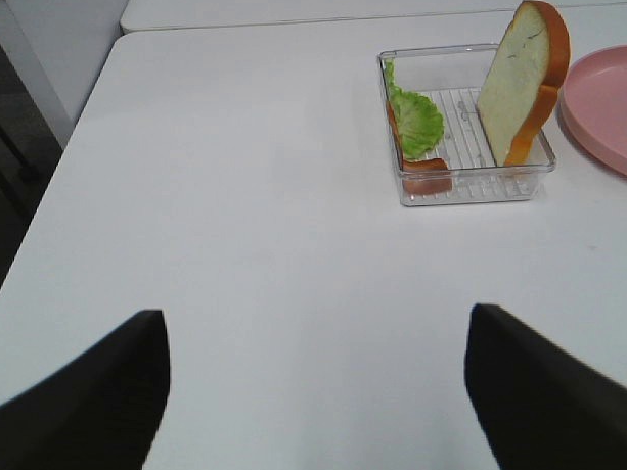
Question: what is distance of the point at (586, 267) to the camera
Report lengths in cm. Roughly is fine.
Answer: Roughly 42 cm.

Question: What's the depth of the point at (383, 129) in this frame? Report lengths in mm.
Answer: About 537 mm from the camera.

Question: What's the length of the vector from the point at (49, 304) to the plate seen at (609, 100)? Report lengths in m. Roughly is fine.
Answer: Around 0.58 m.

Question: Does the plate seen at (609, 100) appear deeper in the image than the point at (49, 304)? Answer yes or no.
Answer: Yes

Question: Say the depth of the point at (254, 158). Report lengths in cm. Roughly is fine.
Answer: 52 cm or so.

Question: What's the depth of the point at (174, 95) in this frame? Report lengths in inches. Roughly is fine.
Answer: Looks like 23 in.

